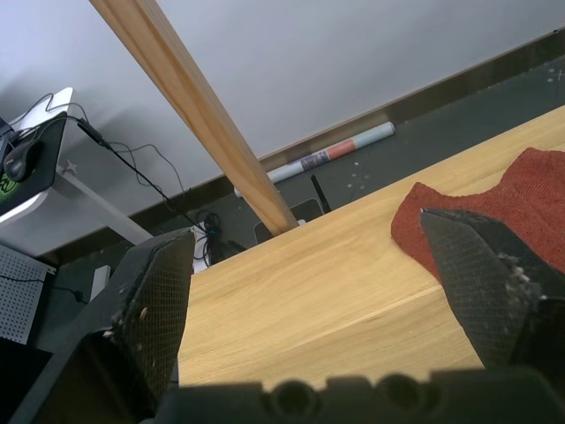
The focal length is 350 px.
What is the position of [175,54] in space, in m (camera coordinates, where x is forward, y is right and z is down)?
(0.213, -0.069, -0.097)

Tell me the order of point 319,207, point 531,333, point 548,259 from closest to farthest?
point 531,333 < point 548,259 < point 319,207

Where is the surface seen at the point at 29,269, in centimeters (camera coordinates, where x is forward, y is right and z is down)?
(131.3, -98.8, 22.6)

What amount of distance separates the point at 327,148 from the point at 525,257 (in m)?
1.17

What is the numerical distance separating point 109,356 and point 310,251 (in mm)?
248

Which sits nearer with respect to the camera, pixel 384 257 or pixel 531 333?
pixel 531 333

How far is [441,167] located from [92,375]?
30.6 centimetres

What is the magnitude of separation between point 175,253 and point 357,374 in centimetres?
20.1

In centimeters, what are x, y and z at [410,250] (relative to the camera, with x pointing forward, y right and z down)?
(26.8, 9.6, 3.0)

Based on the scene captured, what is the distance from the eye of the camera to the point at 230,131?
0.867ft

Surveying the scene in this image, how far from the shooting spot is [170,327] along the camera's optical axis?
0.277 ft

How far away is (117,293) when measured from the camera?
0.239 feet

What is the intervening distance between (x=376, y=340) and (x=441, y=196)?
0.13 meters

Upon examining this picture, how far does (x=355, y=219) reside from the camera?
12.30 inches

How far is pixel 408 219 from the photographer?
281 millimetres

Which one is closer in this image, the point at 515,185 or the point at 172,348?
the point at 172,348

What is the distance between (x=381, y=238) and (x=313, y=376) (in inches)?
4.80

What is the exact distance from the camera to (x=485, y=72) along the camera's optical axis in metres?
1.12

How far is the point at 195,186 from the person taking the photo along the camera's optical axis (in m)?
1.29

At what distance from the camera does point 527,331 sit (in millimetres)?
67

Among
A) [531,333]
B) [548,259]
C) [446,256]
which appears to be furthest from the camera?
[548,259]

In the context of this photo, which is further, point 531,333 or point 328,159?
point 328,159

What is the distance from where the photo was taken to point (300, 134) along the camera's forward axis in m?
1.21
